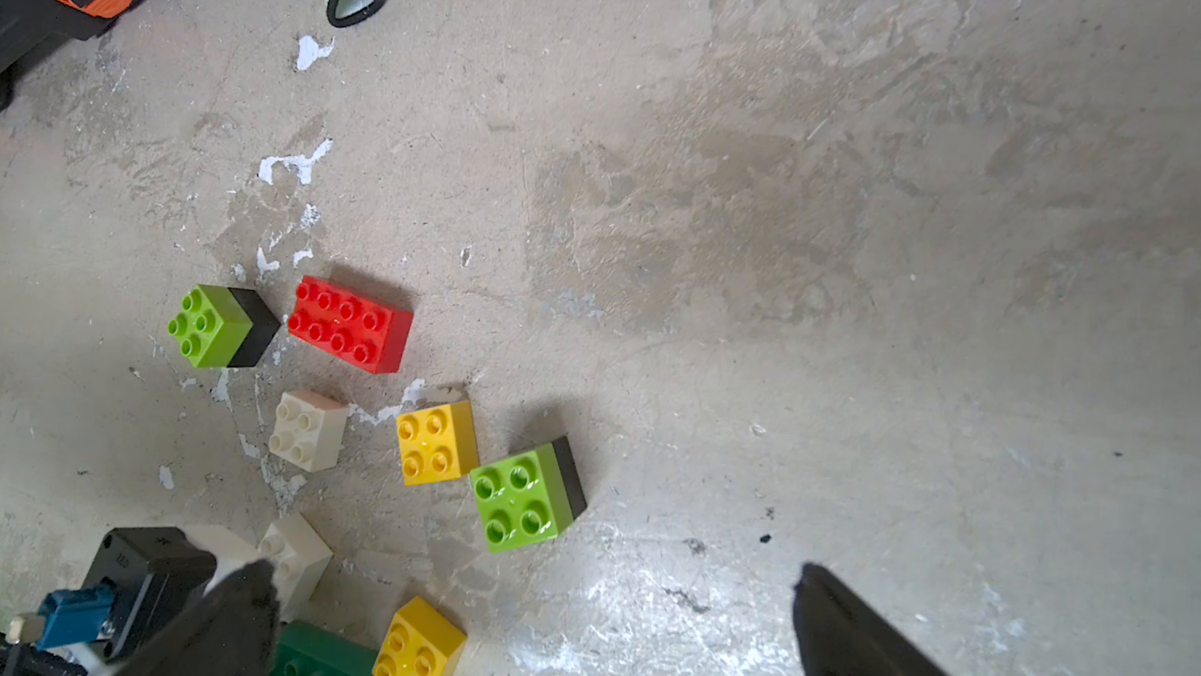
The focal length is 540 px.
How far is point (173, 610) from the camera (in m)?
0.196
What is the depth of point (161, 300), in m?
0.371
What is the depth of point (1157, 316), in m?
0.173
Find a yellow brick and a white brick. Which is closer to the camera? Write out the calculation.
Yellow brick: at (424, 643), depth ≈ 24.7 cm
White brick: at (307, 419), depth ≈ 28.1 cm
Comparison: 24.7 < 28.1
Closer to the camera: yellow brick
